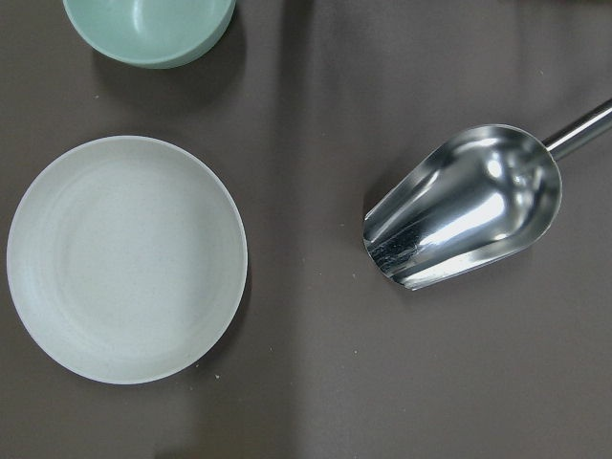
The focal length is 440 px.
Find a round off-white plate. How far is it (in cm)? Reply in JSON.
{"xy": [126, 251], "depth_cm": 37.7}
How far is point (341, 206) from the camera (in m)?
0.367
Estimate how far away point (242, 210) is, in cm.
37.4
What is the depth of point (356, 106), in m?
0.368
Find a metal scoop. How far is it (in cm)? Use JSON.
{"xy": [481, 198], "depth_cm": 33.7}
